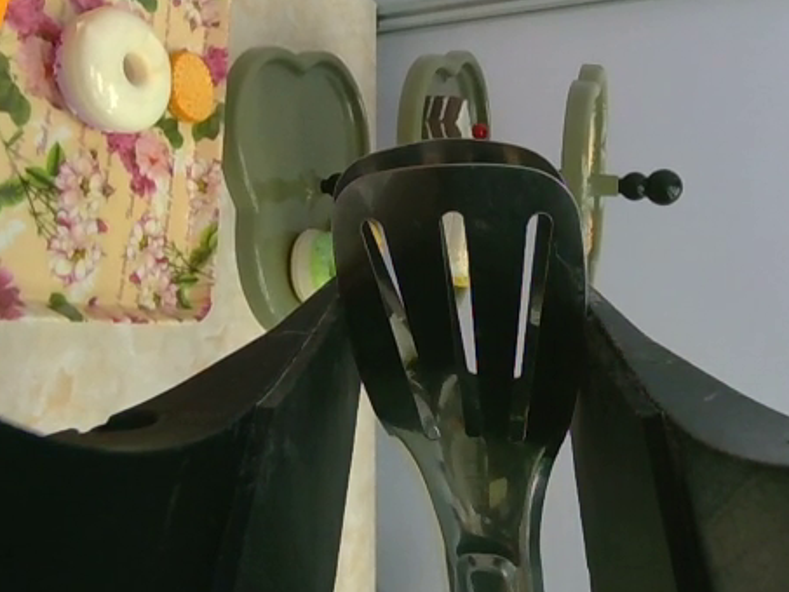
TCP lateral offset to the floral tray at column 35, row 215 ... Left 0.218 m
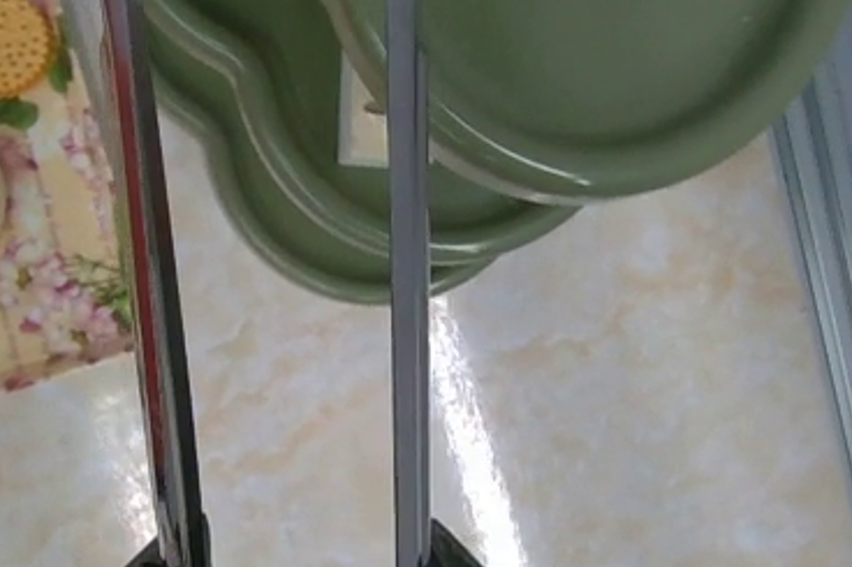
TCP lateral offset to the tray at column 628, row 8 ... Right 0.070 m
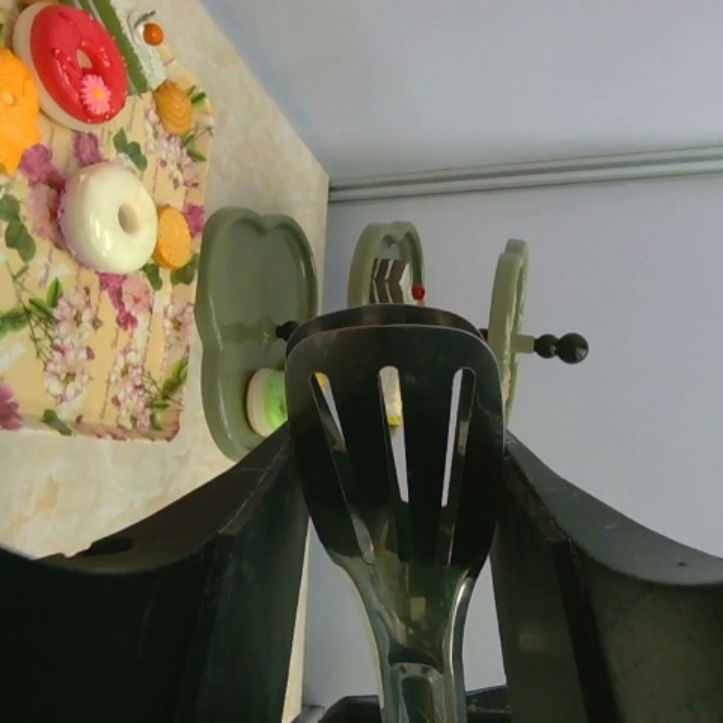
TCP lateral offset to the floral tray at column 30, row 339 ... Left 0.212 m
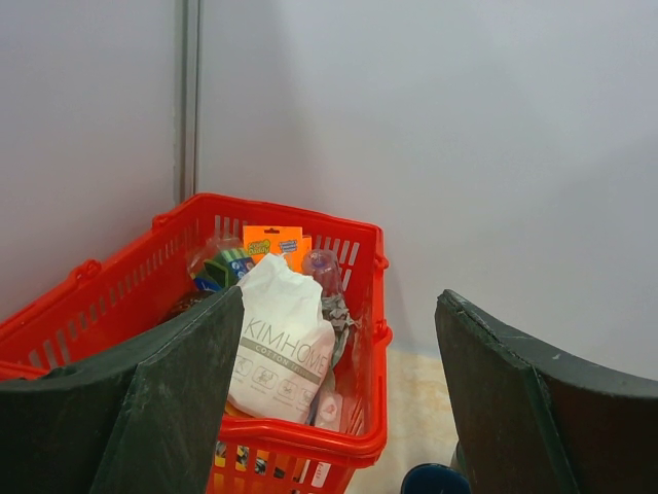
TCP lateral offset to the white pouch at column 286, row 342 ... Left 0.051 m
